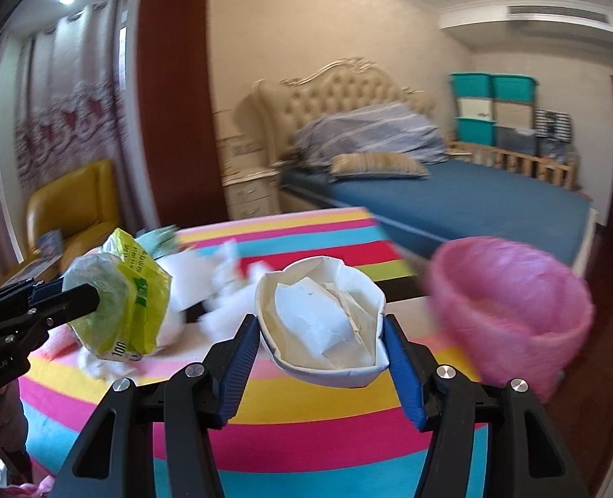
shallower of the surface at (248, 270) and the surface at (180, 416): the surface at (180, 416)
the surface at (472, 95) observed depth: 2413 millimetres
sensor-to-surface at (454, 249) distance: 332 millimetres
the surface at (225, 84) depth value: 1726 millimetres
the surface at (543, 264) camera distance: 276 millimetres
